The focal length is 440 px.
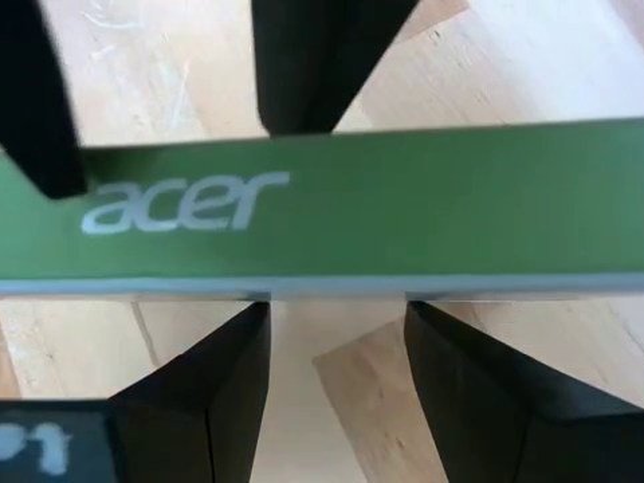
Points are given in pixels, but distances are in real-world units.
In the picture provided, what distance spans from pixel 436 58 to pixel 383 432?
4.34 inches

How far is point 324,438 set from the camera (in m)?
0.118

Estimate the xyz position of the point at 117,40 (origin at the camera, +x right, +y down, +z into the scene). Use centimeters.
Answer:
(-7.1, -7.0, 14.7)

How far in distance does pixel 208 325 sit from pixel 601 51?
0.140 meters

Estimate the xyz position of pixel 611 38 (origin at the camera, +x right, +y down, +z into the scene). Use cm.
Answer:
(8.4, -5.9, 13.0)

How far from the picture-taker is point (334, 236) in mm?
51

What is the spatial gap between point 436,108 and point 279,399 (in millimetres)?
96

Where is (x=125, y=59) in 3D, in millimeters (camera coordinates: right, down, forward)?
(-68, -62, 146)

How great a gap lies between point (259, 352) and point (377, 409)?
4.7 cm

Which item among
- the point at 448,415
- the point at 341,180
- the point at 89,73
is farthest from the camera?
the point at 89,73

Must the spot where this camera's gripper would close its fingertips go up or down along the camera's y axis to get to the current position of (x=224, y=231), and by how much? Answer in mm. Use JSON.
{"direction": "up", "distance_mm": 21}

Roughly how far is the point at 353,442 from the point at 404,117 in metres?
0.094

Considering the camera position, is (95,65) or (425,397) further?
(95,65)

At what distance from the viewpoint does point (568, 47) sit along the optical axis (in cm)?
13.0

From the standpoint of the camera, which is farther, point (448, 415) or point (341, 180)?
point (448, 415)

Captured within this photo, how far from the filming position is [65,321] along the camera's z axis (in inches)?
5.16

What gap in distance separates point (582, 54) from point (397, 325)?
0.314ft

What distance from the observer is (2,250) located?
0.051m

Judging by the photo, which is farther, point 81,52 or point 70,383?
point 81,52

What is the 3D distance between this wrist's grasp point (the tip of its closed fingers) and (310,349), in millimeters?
18

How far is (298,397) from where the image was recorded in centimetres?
12.0

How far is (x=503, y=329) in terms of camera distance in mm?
118

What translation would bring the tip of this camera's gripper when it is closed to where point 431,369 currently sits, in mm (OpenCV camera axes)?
(17, 6, -19)

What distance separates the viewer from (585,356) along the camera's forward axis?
115 mm

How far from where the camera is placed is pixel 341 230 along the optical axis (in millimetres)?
51

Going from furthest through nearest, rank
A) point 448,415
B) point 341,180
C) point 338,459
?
point 338,459
point 448,415
point 341,180

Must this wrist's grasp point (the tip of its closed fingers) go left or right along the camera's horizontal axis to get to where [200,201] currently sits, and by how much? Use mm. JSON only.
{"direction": "left", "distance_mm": 20}
